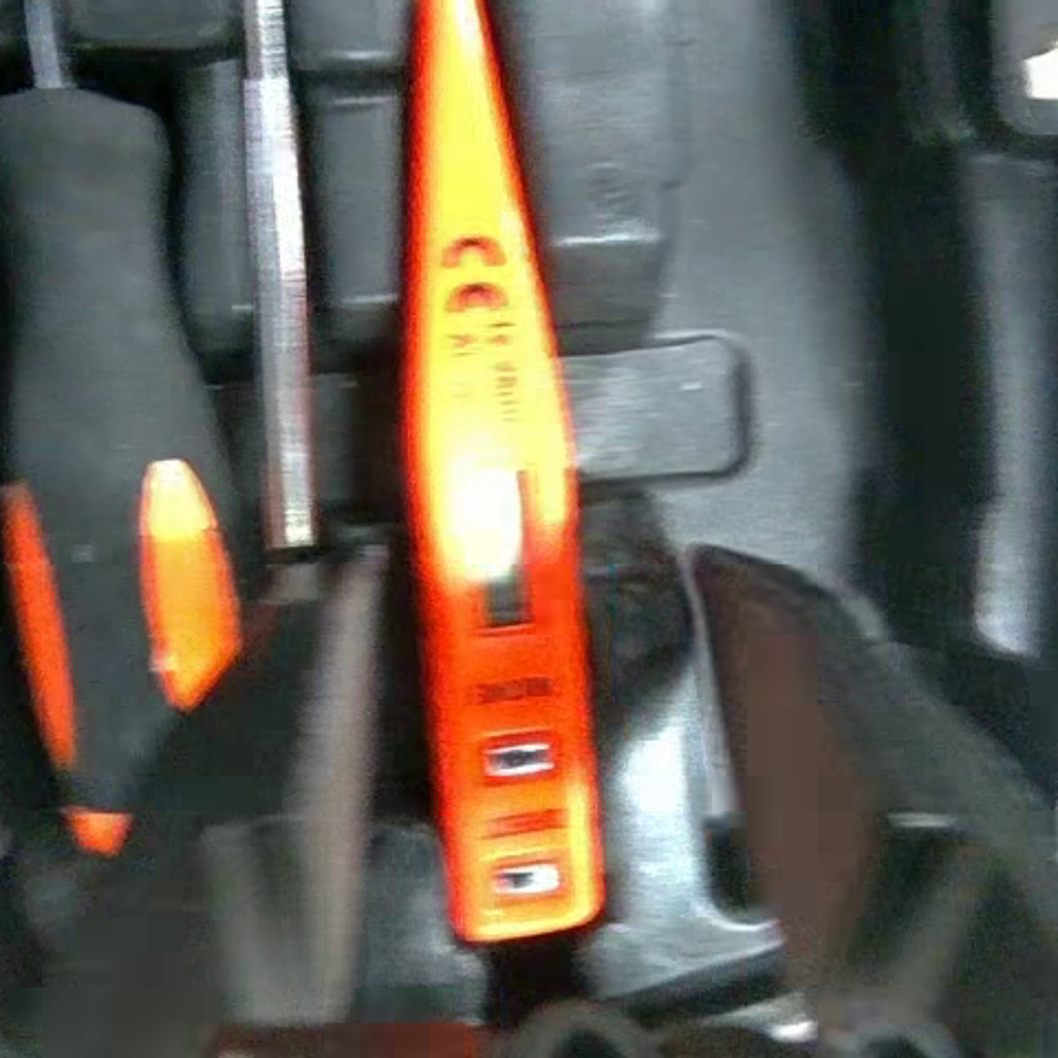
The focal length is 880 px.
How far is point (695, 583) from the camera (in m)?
0.111
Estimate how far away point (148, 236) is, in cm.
9.0
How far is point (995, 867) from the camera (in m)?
0.061
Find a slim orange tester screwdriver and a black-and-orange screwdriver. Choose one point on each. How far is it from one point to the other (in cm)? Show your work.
Slim orange tester screwdriver: at (492, 479), depth ≈ 9.8 cm
Black-and-orange screwdriver: at (120, 501), depth ≈ 9.0 cm
Gap across the image ≈ 3.9 cm
Depth gap = 9.8 − 9.0 = 0.8 cm
Straight-line distance = √(gap across the image² + depth gap²) = √(3.9² + 0.8²) = 4.0 cm
